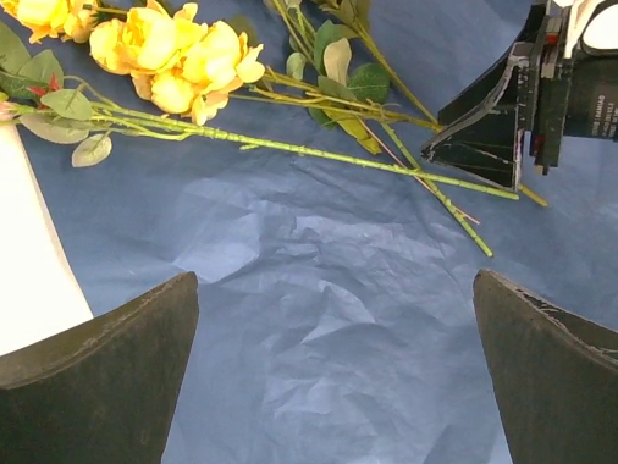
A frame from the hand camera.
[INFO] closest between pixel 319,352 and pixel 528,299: pixel 528,299
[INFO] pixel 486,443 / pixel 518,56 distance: 0.28 metres
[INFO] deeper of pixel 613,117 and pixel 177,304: pixel 613,117
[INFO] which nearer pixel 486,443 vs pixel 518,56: pixel 518,56
